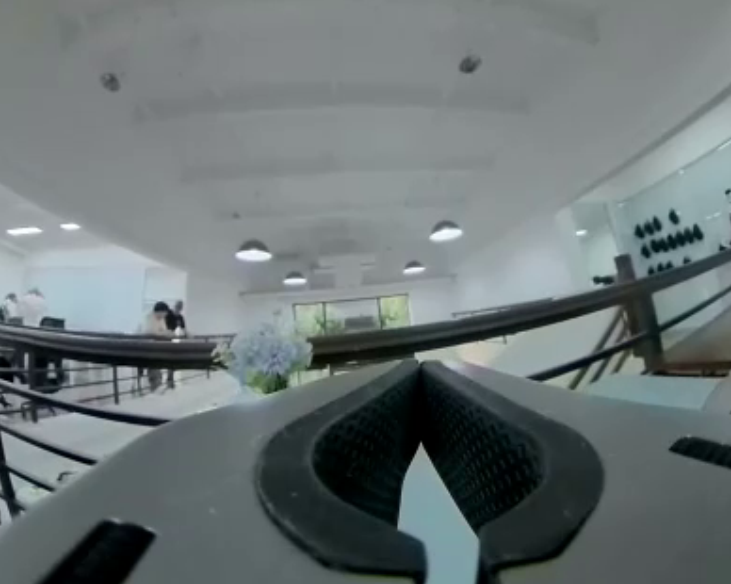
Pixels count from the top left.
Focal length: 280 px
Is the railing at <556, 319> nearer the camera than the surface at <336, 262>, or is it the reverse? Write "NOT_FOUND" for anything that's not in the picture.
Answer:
The nearer one is the railing at <556, 319>.
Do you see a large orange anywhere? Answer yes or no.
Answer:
no
